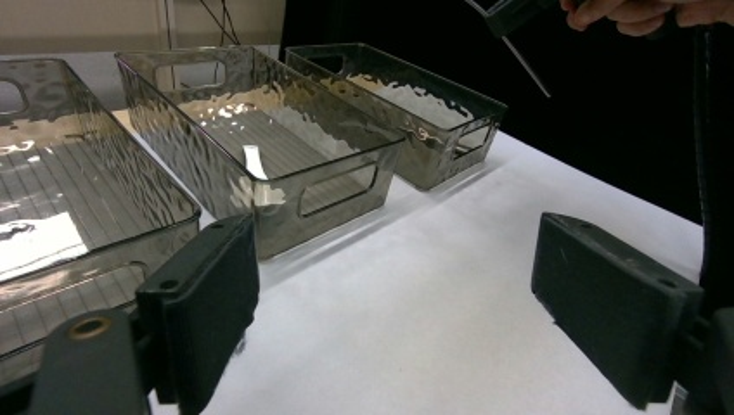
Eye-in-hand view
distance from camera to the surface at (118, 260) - 18.3cm
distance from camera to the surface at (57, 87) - 33.6cm
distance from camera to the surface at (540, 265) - 9.6cm
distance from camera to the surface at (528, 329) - 29.0cm
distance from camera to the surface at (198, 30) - 113.4cm
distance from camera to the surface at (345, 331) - 25.7cm
